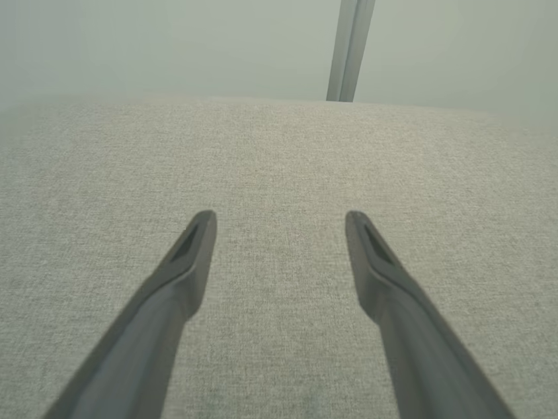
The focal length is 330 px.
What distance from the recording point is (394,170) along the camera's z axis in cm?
30.1

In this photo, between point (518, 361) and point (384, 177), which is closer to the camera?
point (518, 361)

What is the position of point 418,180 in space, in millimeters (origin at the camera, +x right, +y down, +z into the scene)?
(126, -27, 291)

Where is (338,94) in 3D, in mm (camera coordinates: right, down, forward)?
(144, -280, 775)

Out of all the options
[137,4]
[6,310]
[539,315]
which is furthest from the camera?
[137,4]

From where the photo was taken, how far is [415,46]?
723mm

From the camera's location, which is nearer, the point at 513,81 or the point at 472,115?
the point at 472,115

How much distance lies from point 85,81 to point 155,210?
2.152 ft

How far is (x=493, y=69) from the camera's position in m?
0.759

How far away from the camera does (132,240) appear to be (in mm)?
219

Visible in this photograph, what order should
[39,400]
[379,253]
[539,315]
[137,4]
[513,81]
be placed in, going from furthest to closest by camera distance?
[513,81], [137,4], [539,315], [39,400], [379,253]

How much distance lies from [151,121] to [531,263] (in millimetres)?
373

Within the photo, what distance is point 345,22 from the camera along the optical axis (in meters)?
0.678

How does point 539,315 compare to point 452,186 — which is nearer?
point 539,315

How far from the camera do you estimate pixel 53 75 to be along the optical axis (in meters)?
0.697

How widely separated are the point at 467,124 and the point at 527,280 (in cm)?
26.0

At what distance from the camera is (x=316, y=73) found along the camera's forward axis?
2.414ft

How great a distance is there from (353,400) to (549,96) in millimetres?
995

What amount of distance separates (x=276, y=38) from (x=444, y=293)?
0.648 meters

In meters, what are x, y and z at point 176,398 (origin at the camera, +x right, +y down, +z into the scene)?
(-0.050, 0.091, 0.155)

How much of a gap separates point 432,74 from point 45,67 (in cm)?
89.5

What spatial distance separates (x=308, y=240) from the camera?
22.9cm

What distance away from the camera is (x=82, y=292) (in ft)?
0.617
